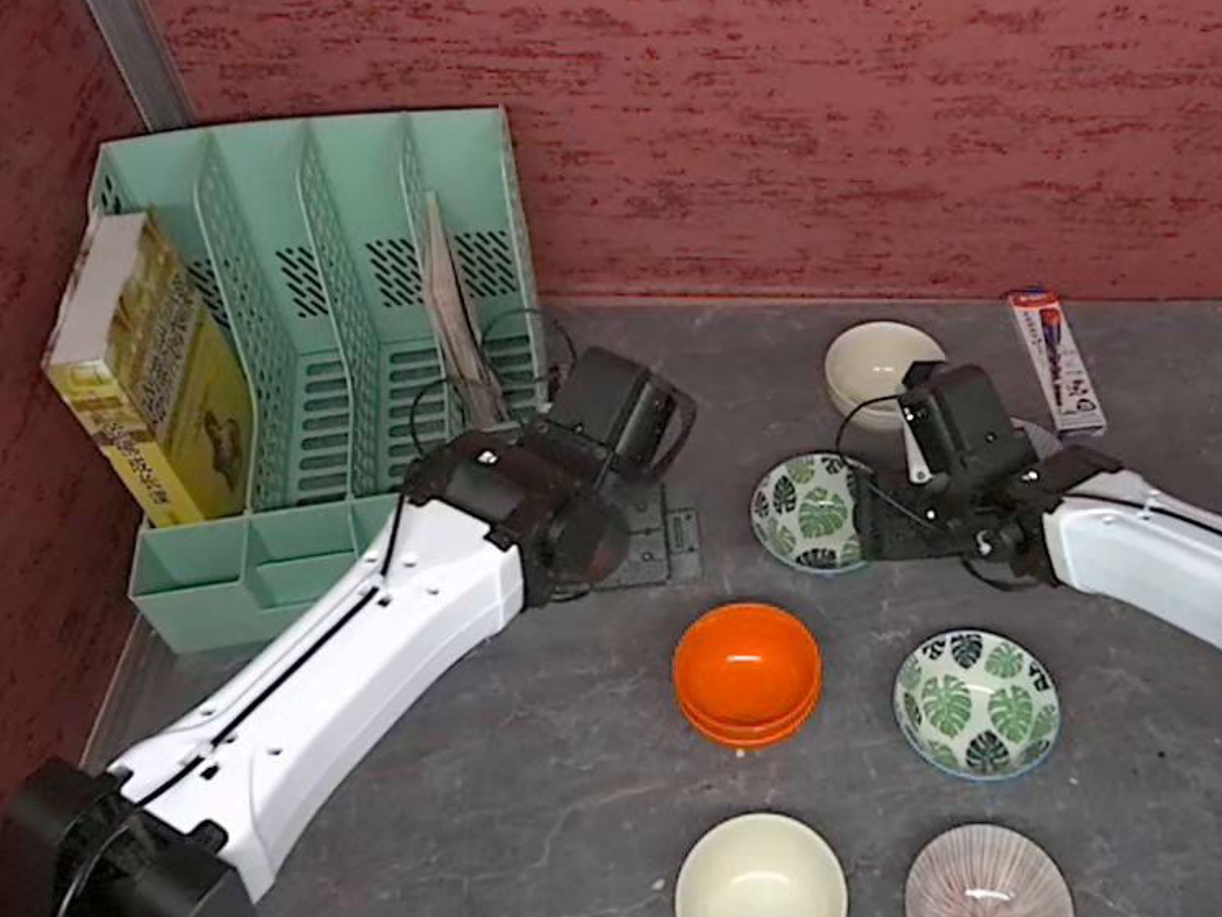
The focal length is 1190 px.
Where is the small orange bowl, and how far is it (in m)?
(745, 671), 0.924 m
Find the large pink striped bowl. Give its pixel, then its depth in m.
(989, 904), 0.839 m
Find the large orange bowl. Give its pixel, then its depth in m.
(734, 698), 0.908 m
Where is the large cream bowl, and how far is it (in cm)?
(761, 901), 83.9 cm
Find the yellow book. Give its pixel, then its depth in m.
(138, 350), 0.869 m
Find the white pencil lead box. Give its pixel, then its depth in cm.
(1044, 323), 120.6 cm
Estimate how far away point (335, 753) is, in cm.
48.2
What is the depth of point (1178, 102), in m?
1.085
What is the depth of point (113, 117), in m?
1.017
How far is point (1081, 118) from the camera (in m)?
1.094
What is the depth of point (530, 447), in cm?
64.0
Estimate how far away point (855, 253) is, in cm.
123.0
